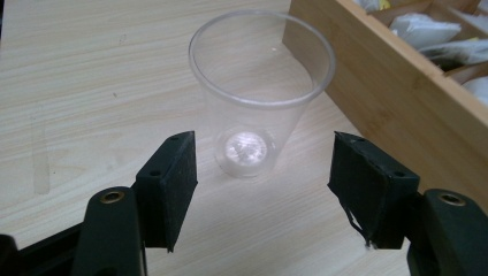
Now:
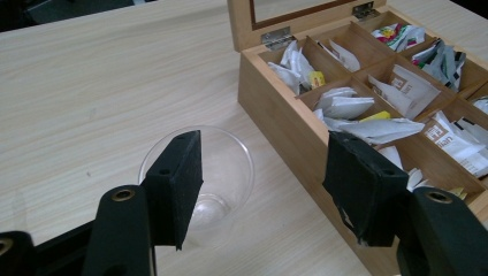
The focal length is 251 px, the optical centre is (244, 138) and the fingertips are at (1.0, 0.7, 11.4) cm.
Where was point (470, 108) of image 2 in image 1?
out of view
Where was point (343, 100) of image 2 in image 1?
[423, 24]
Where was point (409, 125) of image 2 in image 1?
out of view
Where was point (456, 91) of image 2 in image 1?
out of view
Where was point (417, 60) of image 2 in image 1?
out of view
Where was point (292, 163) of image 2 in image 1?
[348, 103]
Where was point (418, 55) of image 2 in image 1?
out of view
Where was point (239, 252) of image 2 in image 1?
[284, 190]
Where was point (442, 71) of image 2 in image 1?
out of view
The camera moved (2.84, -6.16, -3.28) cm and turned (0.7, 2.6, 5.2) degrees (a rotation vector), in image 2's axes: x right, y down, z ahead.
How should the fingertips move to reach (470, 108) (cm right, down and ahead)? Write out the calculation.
In image 1: out of view, so can't triangulate
Depth ≈ 22.8 cm
Right of the camera ≈ 20.8 cm
Down from the camera ≈ -2.7 cm
Offset = (right, down, depth) − fingertips = (20.8, -2.7, 22.8) − (1.0, 0.7, 11.4) = (19.8, -3.4, 11.4) cm
If I closed now, would that point be between the fingertips? no
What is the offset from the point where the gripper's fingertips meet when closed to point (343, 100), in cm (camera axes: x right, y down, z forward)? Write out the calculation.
In image 1: (423, 24)
Lens distortion: small
With the camera's turn undone = (423, 24) rotated by (-0.7, -2.6, -5.2) degrees = (395, 16)
Disparity in y = 16 − 100 = -84 px
Pixels from centre = 16 − 138 = -122 px
Depth = (focal length × move down − pixels from centre × move ahead) ÷ disparity = (251 × (-6.16) − (-122) × (-3.28)) ÷ (-84) = (-1546.16 − 400.16) ÷ (-84) = -1946.32 ÷ (-84) = 23.2 cm
Right of the camera = (x − centre x) × depth ÷ focal length = (343 − 244) × 23.2 ÷ 251 = 9.2 cm
Down from the camera = (y − centre y) × depth ÷ focal length = (100 − 138) × 23.2 ÷ 251 = -3.5 cm
Offset = (right, down, depth) − fingertips = (9.2, -3.5, 23.2) − (1.0, 0.7, 11.4) = (8.2, -4.2, 11.8) cm
If I closed now, would that point be between the fingertips? no
